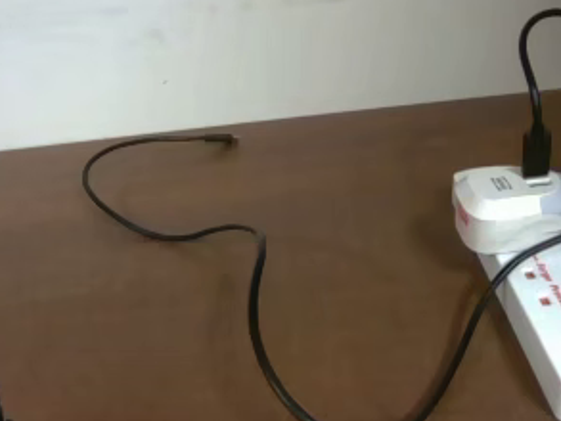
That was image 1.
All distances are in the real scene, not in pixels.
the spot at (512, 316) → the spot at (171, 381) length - 18.7 centimeters
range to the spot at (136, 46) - 58.5 centimeters
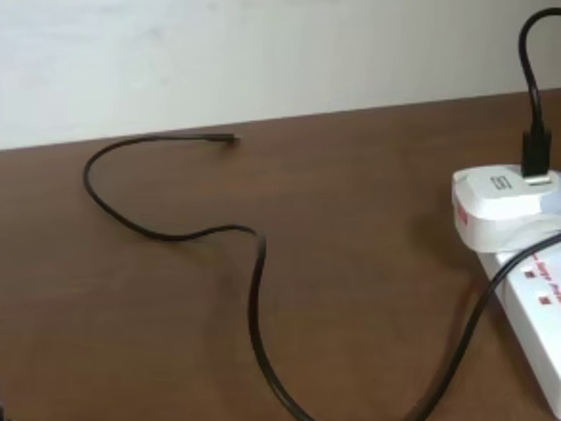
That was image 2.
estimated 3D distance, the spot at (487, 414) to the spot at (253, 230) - 21.5 centimeters
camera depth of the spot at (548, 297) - 32.0 centimeters
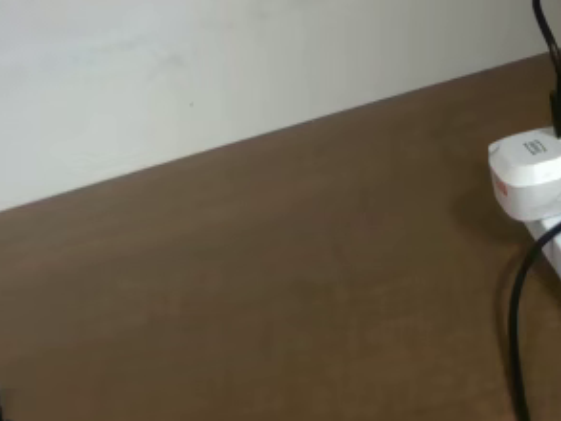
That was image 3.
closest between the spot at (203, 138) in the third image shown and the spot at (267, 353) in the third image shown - The spot at (267, 353) in the third image shown
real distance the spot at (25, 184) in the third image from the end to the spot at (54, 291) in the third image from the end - 18.1 centimeters
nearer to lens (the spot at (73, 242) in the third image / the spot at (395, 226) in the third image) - The spot at (395, 226) in the third image
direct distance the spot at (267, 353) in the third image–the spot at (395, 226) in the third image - 13.2 centimeters
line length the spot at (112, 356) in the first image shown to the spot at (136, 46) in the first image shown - 32.9 centimeters
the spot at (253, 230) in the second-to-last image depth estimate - 45.5 centimeters
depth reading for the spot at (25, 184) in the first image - 56.5 centimeters
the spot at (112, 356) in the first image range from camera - 36.1 centimeters
